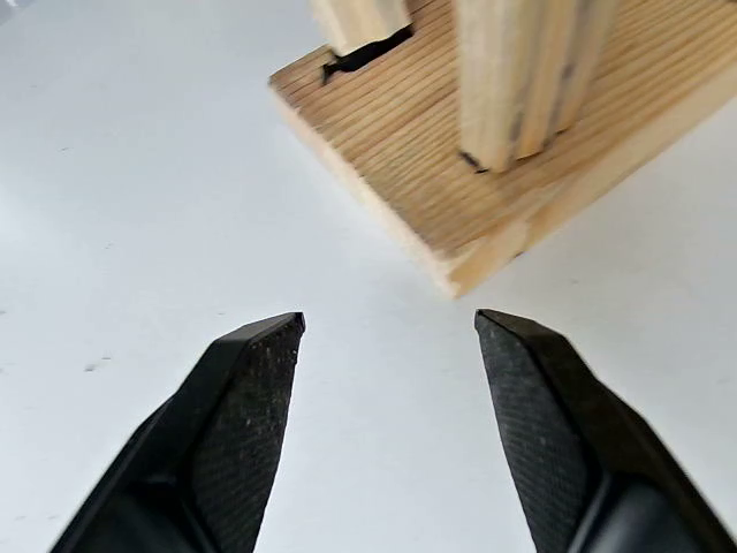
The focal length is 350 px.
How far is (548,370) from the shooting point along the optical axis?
6.3cm

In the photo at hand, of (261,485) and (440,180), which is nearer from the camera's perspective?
(261,485)

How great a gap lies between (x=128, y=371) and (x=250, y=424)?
0.119 metres

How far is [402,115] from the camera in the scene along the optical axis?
163 mm

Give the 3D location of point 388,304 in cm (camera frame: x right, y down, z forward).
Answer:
(0.4, 0.3, 14.2)

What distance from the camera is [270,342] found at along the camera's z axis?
77 mm

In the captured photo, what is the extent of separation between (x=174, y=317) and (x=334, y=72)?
5.86 inches

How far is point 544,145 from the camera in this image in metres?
0.139

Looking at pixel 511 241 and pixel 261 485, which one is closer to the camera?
pixel 261 485

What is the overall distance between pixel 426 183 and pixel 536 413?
0.105 meters

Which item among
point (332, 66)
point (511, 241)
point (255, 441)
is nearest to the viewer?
point (255, 441)

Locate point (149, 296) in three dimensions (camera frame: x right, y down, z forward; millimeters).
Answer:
(-110, -1, 167)

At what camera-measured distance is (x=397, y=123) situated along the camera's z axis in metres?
0.161

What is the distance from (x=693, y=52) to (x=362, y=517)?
234 mm

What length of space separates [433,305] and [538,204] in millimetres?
55

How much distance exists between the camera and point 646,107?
0.142 meters

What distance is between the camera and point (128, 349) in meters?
0.157

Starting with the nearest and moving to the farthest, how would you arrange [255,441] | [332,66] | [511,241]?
[255,441] → [511,241] → [332,66]

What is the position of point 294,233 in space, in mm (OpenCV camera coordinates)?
(-41, -32, 169)

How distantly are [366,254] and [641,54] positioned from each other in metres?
0.153

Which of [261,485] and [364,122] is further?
[364,122]

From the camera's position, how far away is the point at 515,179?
0.137 meters

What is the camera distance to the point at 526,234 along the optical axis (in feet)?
0.451
